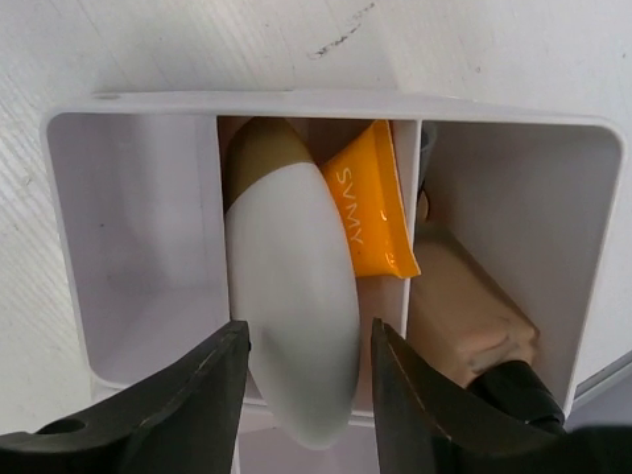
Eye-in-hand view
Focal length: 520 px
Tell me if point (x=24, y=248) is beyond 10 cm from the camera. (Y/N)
Y
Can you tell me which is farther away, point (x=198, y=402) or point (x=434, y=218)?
Point (x=434, y=218)
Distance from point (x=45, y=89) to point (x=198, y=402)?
Approximately 17.3 cm
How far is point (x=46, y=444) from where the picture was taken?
Approximately 6.0 cm
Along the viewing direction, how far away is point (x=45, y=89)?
Approximately 21.1 cm
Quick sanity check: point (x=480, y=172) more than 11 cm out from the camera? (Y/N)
Y
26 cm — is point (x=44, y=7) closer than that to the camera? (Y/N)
Y
